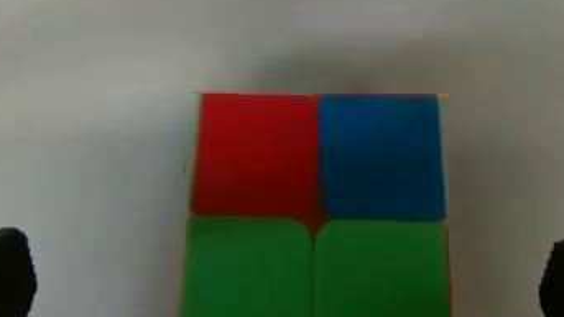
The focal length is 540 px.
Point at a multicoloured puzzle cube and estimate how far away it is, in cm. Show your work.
Pixel: (318, 286)
Edges: (187, 229), (445, 231)
Apparent span = sqrt((445 - 187)**2 + (231 - 229)**2) = 258 px
True span ~ 5.0 cm
Depth = focal length * true span / apparent span = 540 * 5.0 / 258 = 10.5 cm
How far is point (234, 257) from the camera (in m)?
0.10
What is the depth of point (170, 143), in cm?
15.8
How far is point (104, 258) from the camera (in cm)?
14.7
